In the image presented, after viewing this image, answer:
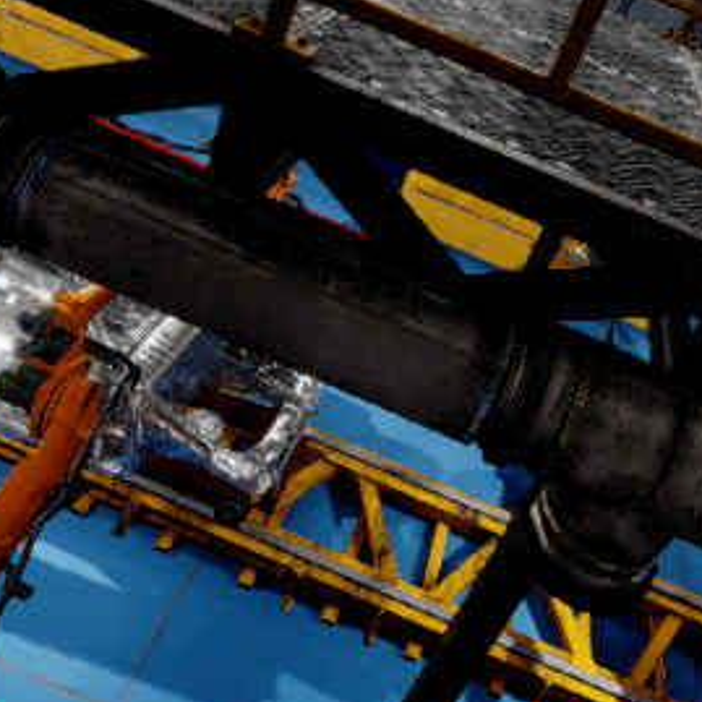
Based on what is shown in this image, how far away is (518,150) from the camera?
2970 millimetres

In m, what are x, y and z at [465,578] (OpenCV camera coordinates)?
(0.94, 1.73, 6.80)

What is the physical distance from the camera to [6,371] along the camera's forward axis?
14.3 feet

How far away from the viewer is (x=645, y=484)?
284cm

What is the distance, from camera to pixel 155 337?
239 inches

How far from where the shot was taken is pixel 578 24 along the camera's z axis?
260 centimetres

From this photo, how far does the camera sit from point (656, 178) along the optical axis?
3234mm

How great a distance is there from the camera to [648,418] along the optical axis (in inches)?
111

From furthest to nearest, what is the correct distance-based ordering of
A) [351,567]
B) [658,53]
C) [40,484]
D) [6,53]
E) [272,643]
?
[6,53]
[351,567]
[272,643]
[658,53]
[40,484]

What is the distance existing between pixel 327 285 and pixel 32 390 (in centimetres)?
212

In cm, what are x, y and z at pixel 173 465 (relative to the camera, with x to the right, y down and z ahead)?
(-128, 80, 652)

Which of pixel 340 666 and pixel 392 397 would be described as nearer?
pixel 392 397

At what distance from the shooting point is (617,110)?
2.72 meters

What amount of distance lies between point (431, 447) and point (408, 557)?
1360 millimetres

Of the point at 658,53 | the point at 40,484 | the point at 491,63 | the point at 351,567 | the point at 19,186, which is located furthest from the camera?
the point at 351,567

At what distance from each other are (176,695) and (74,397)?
7.68ft

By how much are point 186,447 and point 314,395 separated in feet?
4.94

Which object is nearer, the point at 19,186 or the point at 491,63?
the point at 491,63

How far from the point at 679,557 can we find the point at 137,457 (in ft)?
16.9

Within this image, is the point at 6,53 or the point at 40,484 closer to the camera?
the point at 40,484

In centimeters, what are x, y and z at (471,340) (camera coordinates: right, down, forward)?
(42, -5, 286)

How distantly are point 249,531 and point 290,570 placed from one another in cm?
43

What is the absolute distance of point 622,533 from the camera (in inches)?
117
